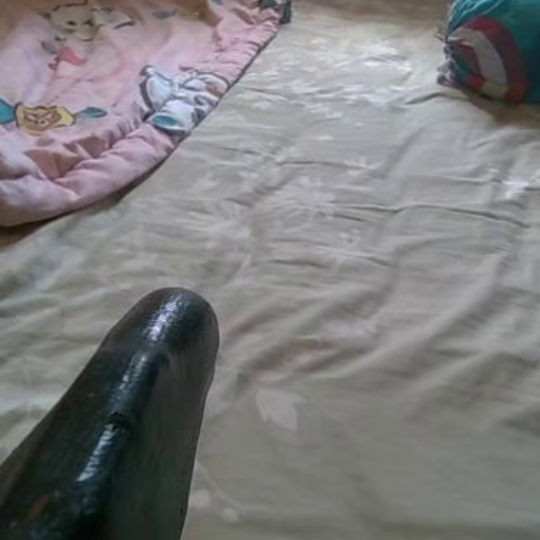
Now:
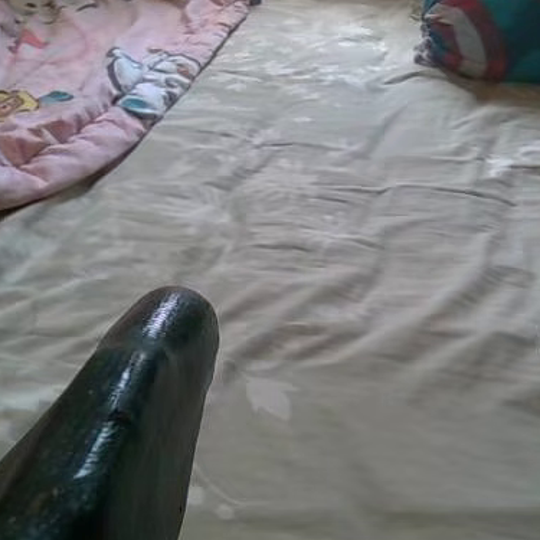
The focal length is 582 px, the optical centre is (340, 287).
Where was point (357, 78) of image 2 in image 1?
[380, 98]
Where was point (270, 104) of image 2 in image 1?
[293, 122]
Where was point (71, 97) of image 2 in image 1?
[105, 113]
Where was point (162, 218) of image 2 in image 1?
[185, 232]
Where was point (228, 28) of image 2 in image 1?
[257, 46]
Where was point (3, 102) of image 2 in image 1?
[42, 117]
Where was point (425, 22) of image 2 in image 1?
[448, 44]
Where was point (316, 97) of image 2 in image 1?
[338, 116]
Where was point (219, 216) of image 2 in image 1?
[239, 231]
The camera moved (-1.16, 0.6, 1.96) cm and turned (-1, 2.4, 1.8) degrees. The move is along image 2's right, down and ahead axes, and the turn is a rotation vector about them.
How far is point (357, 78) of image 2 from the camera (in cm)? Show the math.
In image 1: (380, 98)
Lens distortion: small
Corrected for the turn = (380, 98) rotated by (1, -2.4, -1.8) degrees = (350, 86)
Disparity in y = 86 - 78 = 8 px, too small to triangulate
Depth ≈ 87.2 cm
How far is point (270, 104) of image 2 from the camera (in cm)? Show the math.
In image 1: (293, 122)
Lens distortion: small
Corrected for the turn = (293, 122) rotated by (1, -2.4, -1.8) degrees = (263, 112)
Disparity in y = 112 - 104 = 8 px, too small to triangulate
Depth ≈ 77.4 cm
